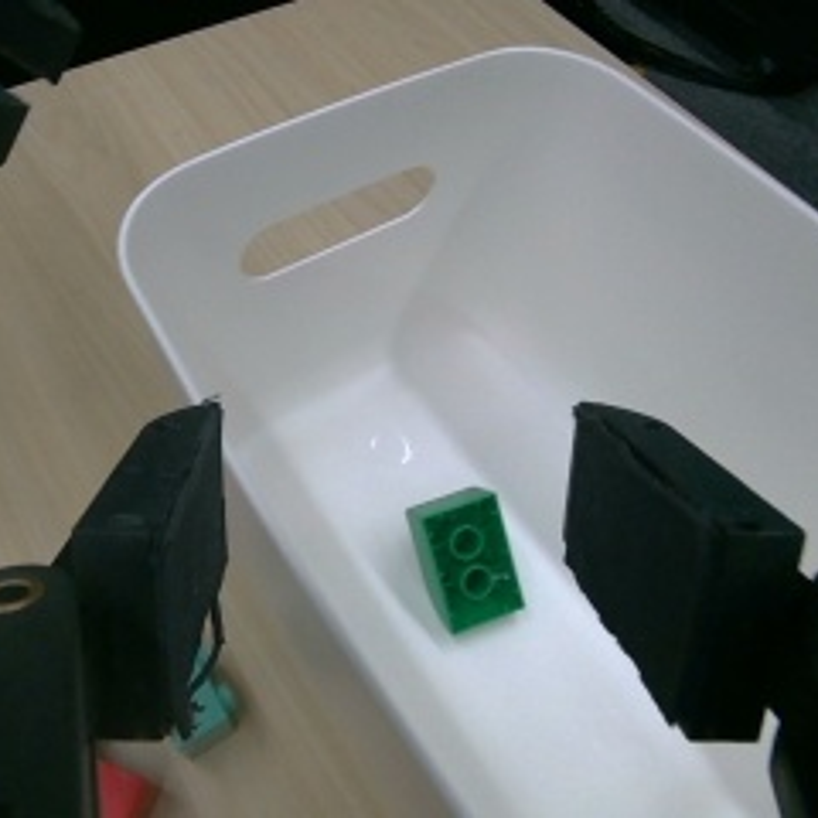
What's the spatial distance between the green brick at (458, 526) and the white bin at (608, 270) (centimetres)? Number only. 11.5
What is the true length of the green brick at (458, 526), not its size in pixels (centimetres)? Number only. 5.1
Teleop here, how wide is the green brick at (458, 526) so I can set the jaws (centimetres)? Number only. 3.3
